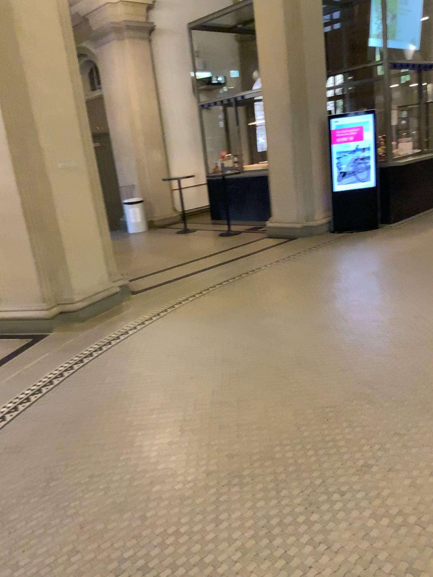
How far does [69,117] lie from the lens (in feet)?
15.7

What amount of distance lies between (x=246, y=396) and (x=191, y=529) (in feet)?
3.66

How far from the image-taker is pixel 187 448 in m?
2.62

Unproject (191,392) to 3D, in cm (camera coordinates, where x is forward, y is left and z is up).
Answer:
(323, 16, -74)

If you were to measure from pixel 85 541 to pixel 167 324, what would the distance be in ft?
8.43

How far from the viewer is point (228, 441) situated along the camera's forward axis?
104 inches

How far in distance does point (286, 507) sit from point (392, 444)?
69 cm

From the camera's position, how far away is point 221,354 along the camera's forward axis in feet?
12.4

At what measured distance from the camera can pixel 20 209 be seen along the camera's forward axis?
463 cm

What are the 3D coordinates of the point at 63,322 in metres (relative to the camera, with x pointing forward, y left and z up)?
(4.91, 1.55, -0.41)

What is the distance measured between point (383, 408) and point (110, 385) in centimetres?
186

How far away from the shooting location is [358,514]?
2.03 metres

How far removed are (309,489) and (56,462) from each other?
1.38 m

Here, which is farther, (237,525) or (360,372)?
(360,372)

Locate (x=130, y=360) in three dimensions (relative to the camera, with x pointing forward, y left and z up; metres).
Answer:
(3.87, 0.68, -0.63)

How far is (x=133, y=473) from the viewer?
97.4 inches

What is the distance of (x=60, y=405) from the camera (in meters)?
3.27

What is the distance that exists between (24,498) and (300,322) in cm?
257

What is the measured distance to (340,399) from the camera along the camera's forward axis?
9.57 feet
